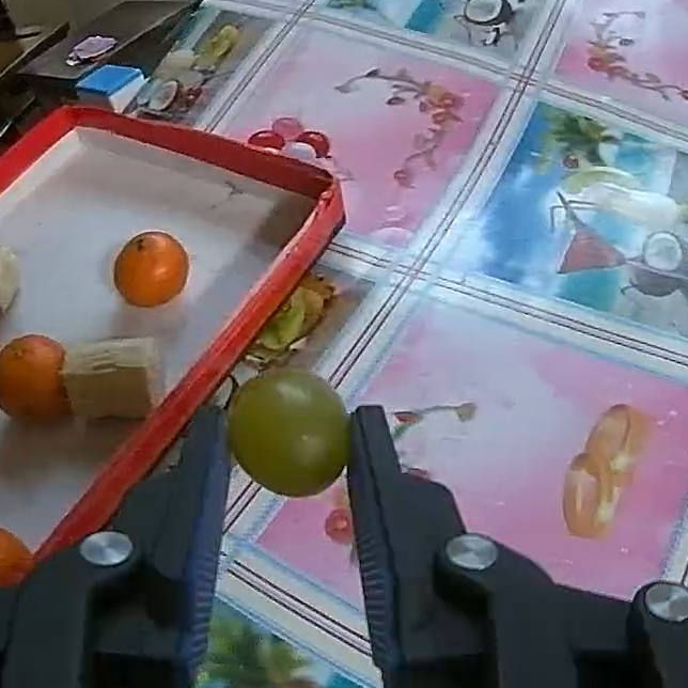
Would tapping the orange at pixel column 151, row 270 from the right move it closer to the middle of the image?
no

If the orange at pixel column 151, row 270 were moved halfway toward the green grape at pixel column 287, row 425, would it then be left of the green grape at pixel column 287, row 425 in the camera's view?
yes

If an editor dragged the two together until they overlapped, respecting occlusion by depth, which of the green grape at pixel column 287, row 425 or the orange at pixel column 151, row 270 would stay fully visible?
the green grape

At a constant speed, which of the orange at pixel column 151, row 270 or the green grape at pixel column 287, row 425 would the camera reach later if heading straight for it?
the orange

